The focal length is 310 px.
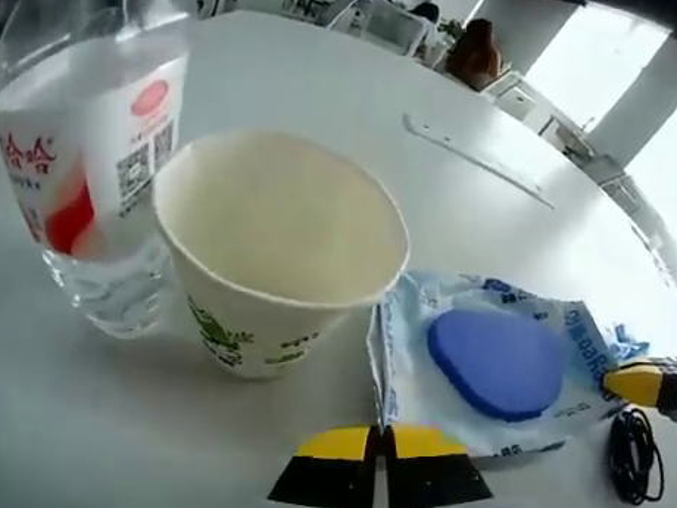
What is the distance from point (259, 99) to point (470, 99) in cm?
63.2

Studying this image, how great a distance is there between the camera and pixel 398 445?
0.082 metres

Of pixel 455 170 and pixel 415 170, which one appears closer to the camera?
pixel 415 170

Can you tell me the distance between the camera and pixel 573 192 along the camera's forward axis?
573 mm

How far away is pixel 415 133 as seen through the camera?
1.173 ft

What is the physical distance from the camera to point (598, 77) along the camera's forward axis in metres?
2.151

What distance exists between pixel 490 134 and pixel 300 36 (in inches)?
17.66

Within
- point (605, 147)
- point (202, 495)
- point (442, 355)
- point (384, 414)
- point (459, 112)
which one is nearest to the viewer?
point (202, 495)

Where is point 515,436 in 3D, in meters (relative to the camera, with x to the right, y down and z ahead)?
(0.096, 0.100, 0.129)

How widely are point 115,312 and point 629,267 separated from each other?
81.7 cm

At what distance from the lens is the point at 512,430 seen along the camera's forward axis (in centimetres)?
13.1

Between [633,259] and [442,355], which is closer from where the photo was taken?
[442,355]

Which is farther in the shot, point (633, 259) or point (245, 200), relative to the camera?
point (633, 259)

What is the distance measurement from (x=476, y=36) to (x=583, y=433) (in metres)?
2.542

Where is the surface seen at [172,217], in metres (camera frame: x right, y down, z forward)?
(-0.048, -0.012, 0.080)

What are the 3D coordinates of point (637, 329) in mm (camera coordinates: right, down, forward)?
(465, 103, 304)

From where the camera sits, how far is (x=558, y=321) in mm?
182

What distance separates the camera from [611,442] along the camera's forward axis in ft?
0.496

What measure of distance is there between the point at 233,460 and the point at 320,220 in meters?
0.098

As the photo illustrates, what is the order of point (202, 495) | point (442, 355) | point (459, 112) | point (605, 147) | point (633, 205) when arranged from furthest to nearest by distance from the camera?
point (605, 147), point (633, 205), point (459, 112), point (442, 355), point (202, 495)

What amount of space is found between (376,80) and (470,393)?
1.616ft

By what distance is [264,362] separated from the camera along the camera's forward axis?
100mm

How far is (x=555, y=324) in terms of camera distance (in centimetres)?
18.2
